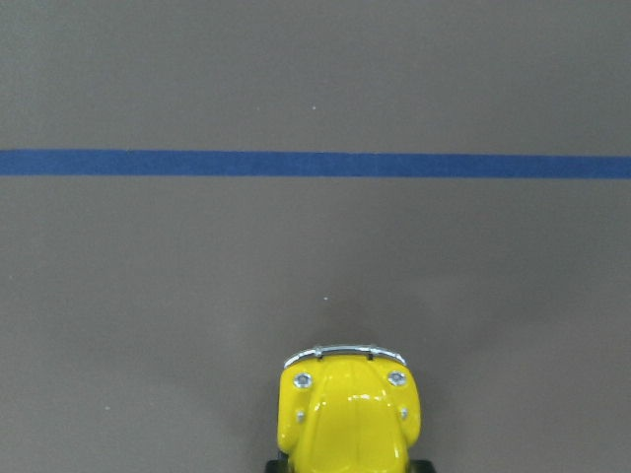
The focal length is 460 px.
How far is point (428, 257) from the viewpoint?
0.625 ft

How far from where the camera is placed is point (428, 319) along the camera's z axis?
0.189 metres

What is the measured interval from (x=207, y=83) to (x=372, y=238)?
9.2cm

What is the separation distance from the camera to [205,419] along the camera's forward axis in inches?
6.87

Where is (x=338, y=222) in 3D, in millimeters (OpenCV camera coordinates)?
(9, -7, 187)

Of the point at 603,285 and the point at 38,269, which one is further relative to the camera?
the point at 603,285

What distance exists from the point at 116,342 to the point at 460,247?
14.2 cm

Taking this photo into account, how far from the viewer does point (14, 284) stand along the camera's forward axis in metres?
0.169

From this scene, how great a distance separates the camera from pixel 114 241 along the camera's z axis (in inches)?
6.89

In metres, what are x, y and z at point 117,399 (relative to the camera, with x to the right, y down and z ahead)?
(-0.074, 0.060, 0.171)

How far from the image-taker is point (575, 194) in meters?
0.201

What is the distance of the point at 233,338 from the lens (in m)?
0.178

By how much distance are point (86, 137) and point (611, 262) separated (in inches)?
8.89

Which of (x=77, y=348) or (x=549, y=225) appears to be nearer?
(x=77, y=348)

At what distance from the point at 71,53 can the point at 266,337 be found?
5.30 inches

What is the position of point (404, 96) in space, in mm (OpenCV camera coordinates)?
(38, -60, 194)

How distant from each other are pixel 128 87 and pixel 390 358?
5.71 inches

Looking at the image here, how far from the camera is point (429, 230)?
0.191 m

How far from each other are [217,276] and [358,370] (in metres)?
0.068

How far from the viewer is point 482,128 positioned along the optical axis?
198mm

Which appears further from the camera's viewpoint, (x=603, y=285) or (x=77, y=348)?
(x=603, y=285)
